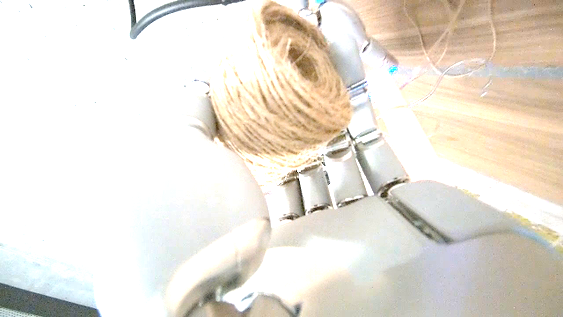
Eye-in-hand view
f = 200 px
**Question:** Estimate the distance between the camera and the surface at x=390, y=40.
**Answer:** It's roughly 417 mm from the lens.

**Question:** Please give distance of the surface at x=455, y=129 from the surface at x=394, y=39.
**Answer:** 229 mm

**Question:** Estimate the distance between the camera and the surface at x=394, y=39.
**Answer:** I'd say 405 mm.

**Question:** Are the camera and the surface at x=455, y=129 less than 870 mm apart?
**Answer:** yes

